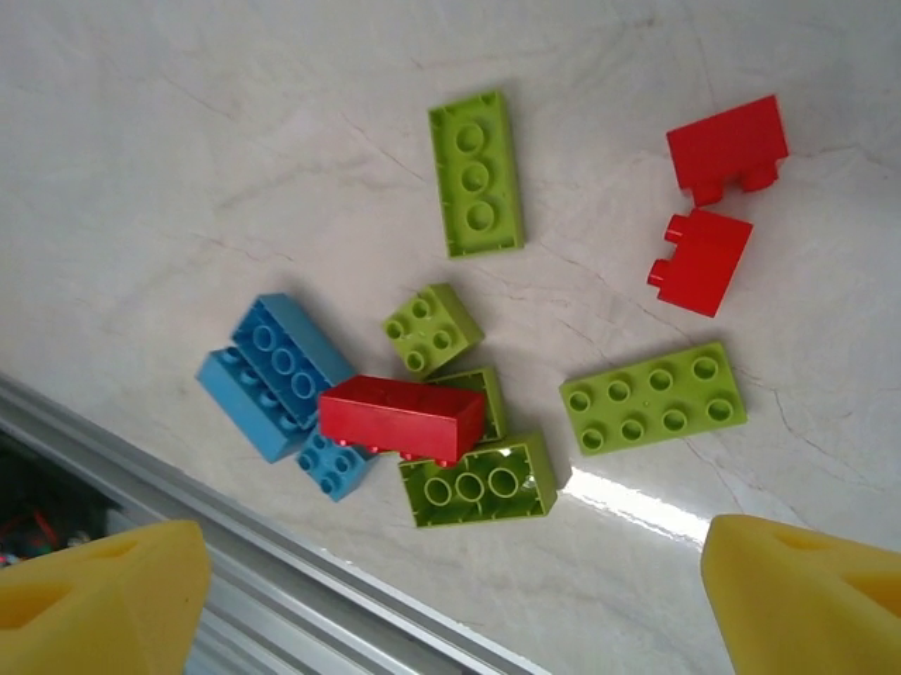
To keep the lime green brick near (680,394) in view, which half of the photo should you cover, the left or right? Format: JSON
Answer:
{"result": "left"}
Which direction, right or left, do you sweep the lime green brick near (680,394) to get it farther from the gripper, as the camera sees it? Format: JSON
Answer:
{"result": "right"}
